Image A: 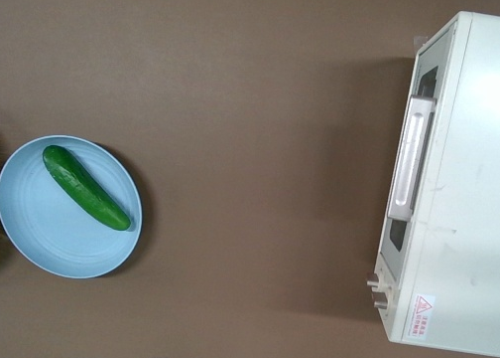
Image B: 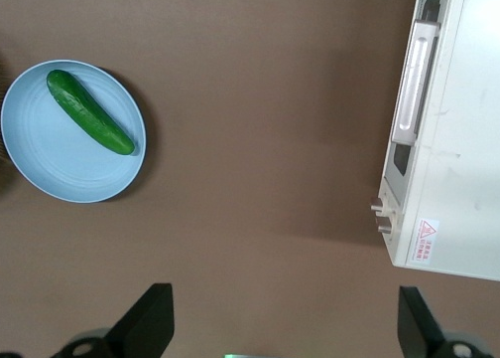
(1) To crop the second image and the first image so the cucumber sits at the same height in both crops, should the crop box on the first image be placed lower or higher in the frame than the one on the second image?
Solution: lower
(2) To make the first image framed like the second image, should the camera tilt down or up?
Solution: down
